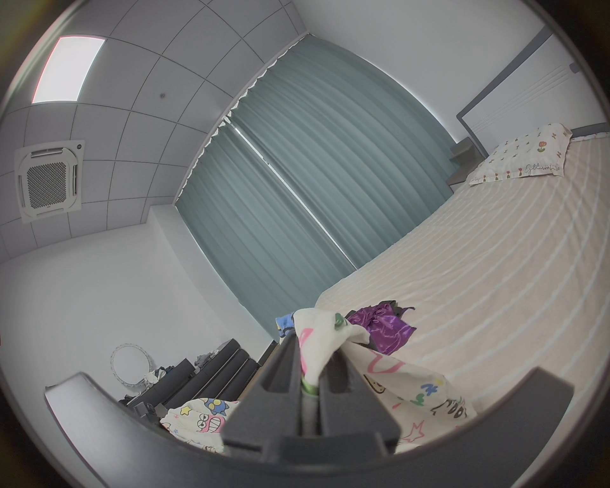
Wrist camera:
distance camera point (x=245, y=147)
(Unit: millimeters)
Its depth is about 1752 mm.
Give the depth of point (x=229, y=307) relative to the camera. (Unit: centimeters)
The camera is 213.0 cm from point (x=229, y=307).
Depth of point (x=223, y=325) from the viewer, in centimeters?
About 190.5 cm.
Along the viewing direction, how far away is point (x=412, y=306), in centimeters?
Its depth is about 52.2 cm.
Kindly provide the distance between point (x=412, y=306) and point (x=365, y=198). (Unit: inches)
Around 47.0 in.
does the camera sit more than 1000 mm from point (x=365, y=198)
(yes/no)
yes
